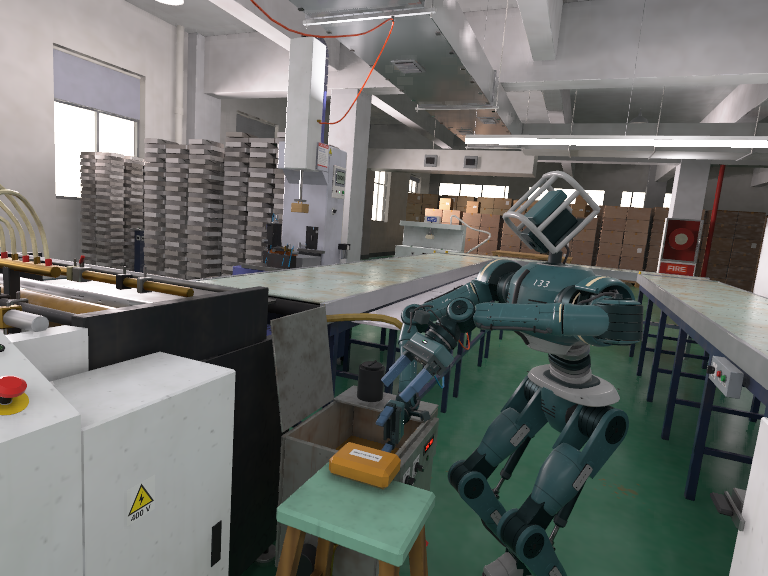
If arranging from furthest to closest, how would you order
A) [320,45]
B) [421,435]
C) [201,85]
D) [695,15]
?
[201,85] → [695,15] → [320,45] → [421,435]

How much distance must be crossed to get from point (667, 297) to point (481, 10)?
4.64m

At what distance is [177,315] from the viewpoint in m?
1.20

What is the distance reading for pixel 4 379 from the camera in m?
0.67

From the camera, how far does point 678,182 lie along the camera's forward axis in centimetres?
1108.2

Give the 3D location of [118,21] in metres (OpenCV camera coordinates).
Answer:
(-3.748, -3.762, 6.612)

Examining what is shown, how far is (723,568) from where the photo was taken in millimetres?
1864

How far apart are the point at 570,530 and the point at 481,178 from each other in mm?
18687

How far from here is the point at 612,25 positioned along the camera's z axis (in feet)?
18.14

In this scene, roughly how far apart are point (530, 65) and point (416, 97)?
1.57m

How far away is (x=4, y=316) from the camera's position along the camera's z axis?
0.95 m

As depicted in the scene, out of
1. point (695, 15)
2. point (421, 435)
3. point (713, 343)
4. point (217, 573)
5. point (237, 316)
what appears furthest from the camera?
point (695, 15)

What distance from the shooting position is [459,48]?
4.17 metres

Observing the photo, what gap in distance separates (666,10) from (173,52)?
22.864 ft

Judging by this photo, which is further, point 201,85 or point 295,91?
point 201,85

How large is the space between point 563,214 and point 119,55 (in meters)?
7.53

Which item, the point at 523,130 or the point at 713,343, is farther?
the point at 523,130

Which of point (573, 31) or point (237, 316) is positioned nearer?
point (237, 316)

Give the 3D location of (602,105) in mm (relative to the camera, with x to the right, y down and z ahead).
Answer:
(4665, -3896, 10001)

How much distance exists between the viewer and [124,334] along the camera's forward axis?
1.07 m

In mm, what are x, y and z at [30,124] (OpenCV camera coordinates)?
(-4341, -2008, 5753)

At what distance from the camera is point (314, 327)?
163.5 centimetres

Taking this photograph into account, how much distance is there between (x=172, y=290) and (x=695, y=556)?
2250 mm
